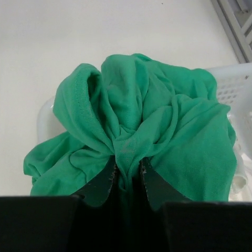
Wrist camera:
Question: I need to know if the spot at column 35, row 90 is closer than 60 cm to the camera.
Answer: Yes

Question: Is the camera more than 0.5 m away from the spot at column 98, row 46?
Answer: No

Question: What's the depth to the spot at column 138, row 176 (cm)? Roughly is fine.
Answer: The depth is 12 cm.

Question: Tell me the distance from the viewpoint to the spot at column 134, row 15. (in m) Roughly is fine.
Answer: Roughly 0.45 m from the viewpoint.

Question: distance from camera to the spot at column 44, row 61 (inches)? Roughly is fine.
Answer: About 16 in from the camera.

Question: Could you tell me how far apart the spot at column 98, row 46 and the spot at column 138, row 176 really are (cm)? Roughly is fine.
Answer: approx 36 cm

